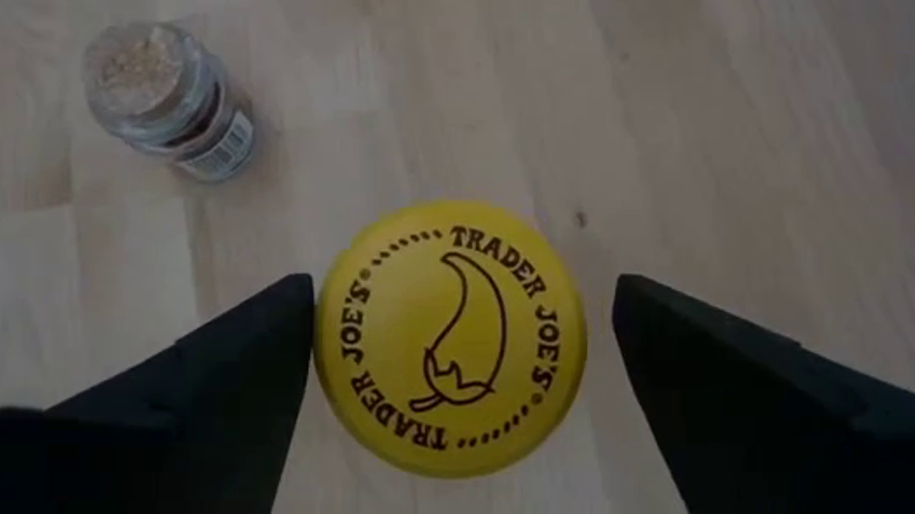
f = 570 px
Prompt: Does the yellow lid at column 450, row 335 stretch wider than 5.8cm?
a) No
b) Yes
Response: a)

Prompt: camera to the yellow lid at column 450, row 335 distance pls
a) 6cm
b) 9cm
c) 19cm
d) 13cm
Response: b)

